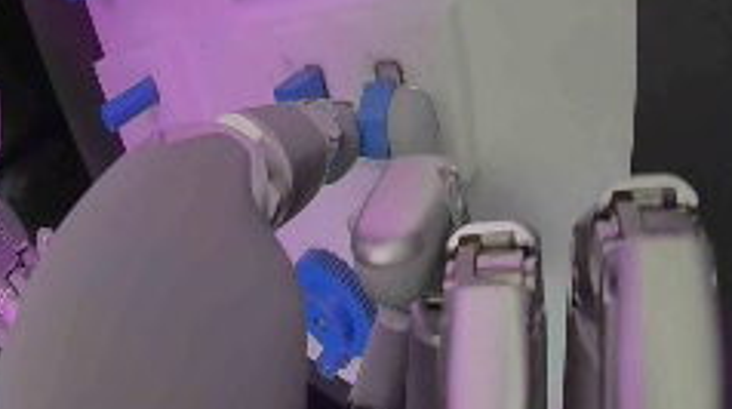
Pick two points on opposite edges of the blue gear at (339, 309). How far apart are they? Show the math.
Real span ≈ 6.0 cm
Edges: (331, 253), (348, 362)
Span in pixels = sqrt((348 - 331)^2 + (362 - 253)^2) = 110 px
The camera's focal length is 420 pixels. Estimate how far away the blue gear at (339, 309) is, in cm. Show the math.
Depth = focal length * real span / span in pixels = 420 * 6.0 / 110 = 22.9 cm
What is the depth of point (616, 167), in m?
0.11
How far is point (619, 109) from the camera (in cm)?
10.2
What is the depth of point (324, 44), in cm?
15.4
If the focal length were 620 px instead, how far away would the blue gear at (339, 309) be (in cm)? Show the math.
Depth = focal length * real span / span in pixels = 620 * 6.0 / 110 = 33.8 cm
